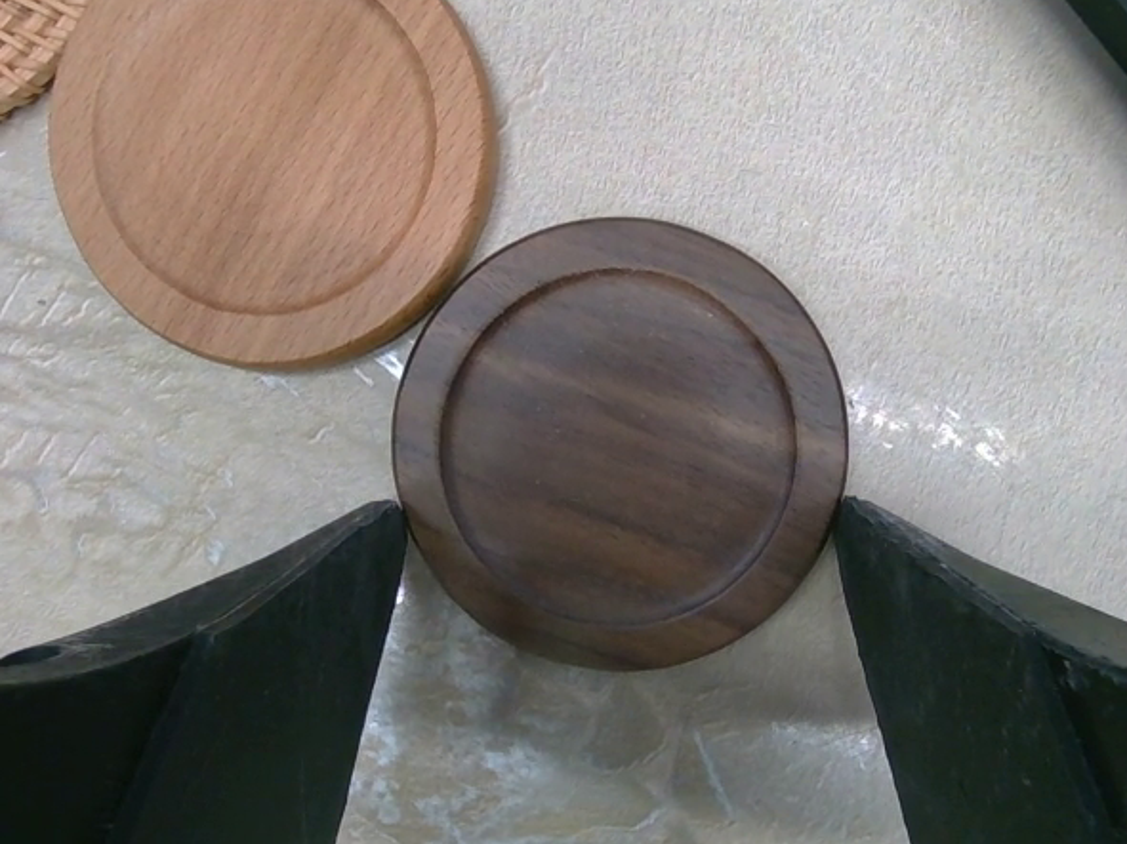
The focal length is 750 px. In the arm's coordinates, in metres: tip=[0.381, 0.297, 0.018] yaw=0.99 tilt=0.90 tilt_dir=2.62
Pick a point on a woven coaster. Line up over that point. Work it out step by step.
Woven coaster: pixel (40, 18)
Going straight down, the gripper lands at: (618, 519)
Offset right in the picture ≈ -0.118 m
Offset up in the picture ≈ 0.101 m
Picture right, in the arm's axes = (cos(yaw), sin(yaw)) = (cos(0.99), sin(0.99)) = (0.549, 0.836)
Picture up, in the arm's axes = (-sin(yaw), cos(yaw)) = (-0.836, 0.549)
Move = offset right · picture right + offset up · picture up = -0.118 · (0.549, 0.836) + 0.101 · (-0.836, 0.549) = (-0.149, -0.043) m
Target = tip + move = (0.381, 0.297) + (-0.149, -0.043) = (0.232, 0.254) m
Distance to move = √((-0.149)² + (-0.043)²) = 0.155 m
Lined up before moving (within 0.02 m)? 0.155 ≥ 0.02, so no
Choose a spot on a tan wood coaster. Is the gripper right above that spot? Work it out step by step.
Tan wood coaster: pixel (273, 126)
Going straight down, the gripper lands at: (618, 519)
Offset right in the picture ≈ -0.069 m
Offset up in the picture ≈ 0.078 m
Picture right, in the arm's axes = (cos(yaw), sin(yaw)) = (cos(0.99), sin(0.99)) = (0.549, 0.836)
Picture up, in the arm's axes = (-sin(yaw), cos(yaw)) = (-0.836, 0.549)
Move = offset right · picture right + offset up · picture up = -0.069 · (0.549, 0.836) + 0.078 · (-0.836, 0.549) = (-0.103, -0.015) m
Target = tip + move = (0.381, 0.297) + (-0.103, -0.015) = (0.278, 0.282) m
Distance to move = √((-0.103)² + (-0.015)²) = 0.104 m
Lined up (within 0.02 m)? 0.104 ≥ 0.02, so no
